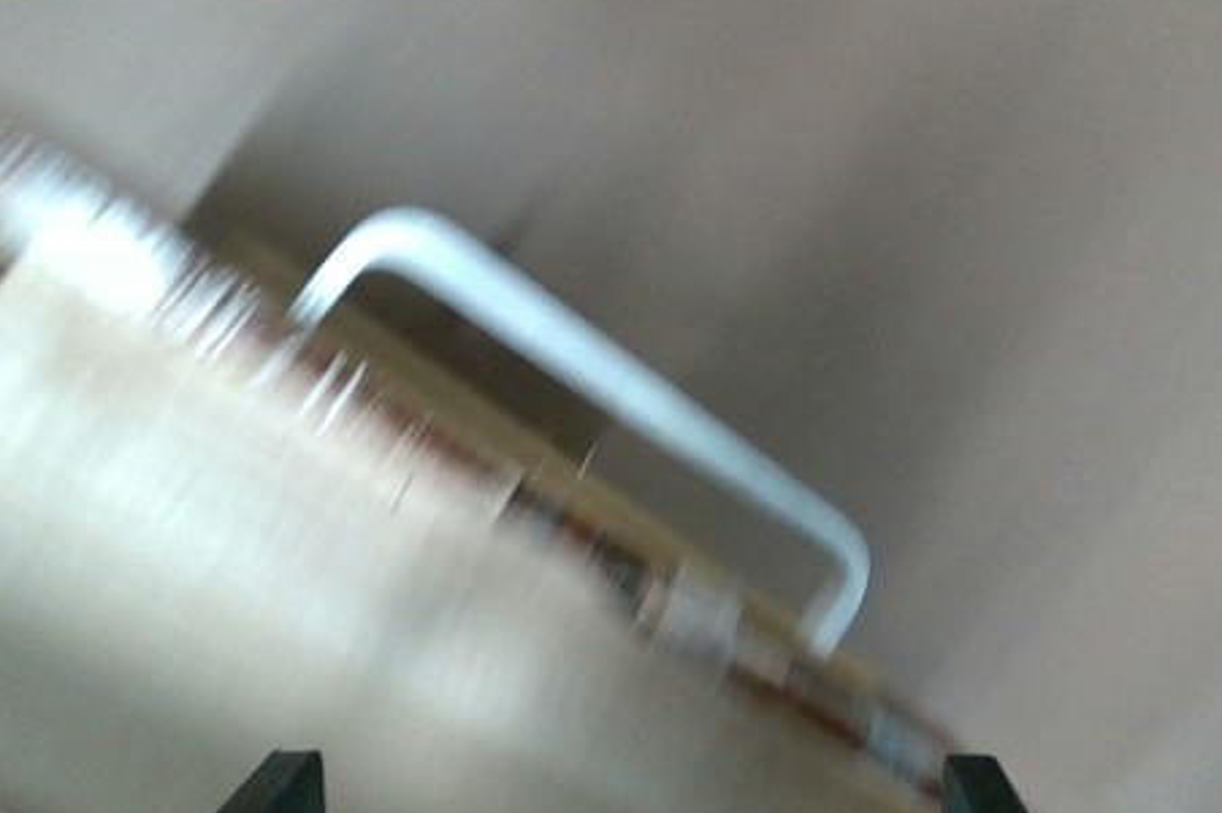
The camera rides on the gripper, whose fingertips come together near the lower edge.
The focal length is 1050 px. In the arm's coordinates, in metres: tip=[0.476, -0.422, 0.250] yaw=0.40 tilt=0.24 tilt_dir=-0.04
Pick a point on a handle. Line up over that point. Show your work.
Handle: pixel (418, 247)
Spot straight below the gripper: (556, 505)
Gap right in the image ≈ -0.039 m
Gap up in the image ≈ 0.070 m
Image right, in the arm's axes = (cos(yaw), sin(yaw)) = (cos(0.40), sin(0.40)) = (0.921, 0.389)
Image up, in the arm's axes = (-sin(yaw), cos(yaw)) = (-0.389, 0.921)
Move = gap right × image right + gap up × image up = -0.039 × (0.921, 0.389) + 0.070 × (-0.389, 0.921) = (-0.063, 0.049) m
New position = tip + move = (0.476, -0.422) + (-0.063, 0.049) = (0.413, -0.373) m
Distance to move = √((-0.063)² + 0.049²) = 0.080 m
Already lined up (within 0.02 m)? 0.080 ≥ 0.02, so no
